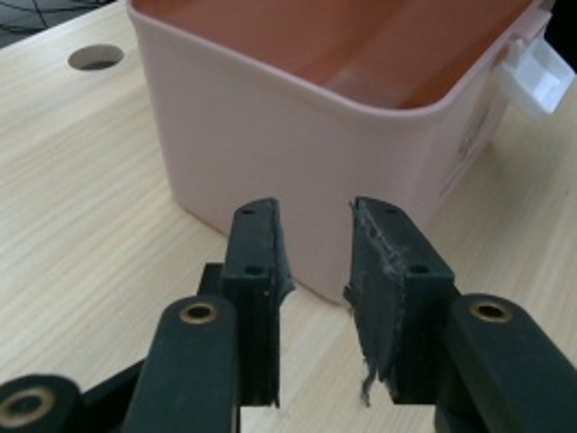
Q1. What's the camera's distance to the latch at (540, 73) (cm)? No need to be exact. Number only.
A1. 22

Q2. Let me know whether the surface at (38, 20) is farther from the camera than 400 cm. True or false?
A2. False.

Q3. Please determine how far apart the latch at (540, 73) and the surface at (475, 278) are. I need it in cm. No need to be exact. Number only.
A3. 12

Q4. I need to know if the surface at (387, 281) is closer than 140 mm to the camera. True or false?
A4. True.

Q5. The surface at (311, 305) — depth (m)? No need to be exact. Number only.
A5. 0.26

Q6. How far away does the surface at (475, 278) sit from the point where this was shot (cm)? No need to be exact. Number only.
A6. 27

